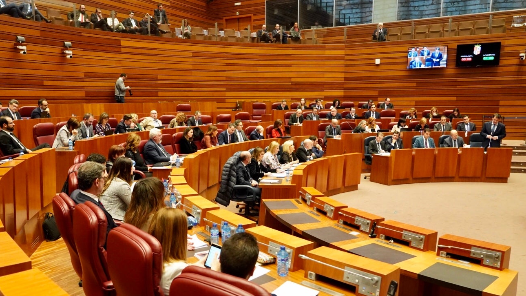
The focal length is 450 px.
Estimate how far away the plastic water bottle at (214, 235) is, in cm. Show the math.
Edges: (214, 222), (214, 244)
Physical span ≈ 14.0 cm
Apparent span = 244 - 222 = 22 px
Distance = focal length × physical span / apparent span = 450 × 14.0 / 22 = 286.4 cm
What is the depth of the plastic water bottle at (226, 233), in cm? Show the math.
Edges: (223, 221), (223, 243)
Physical span ≈ 13.9 cm
Apparent span = 243 - 221 = 22 px
Distance = focal length × physical span / apparent span = 450 × 13.9 / 22 = 284.3 cm
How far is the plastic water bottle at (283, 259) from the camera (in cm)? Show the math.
Edges: (283, 245), (283, 276)
Physical span ≈ 16.4 cm
Apparent span = 276 - 245 = 31 px
Distance = focal length × physical span / apparent span = 450 × 16.4 / 31 = 238.1 cm
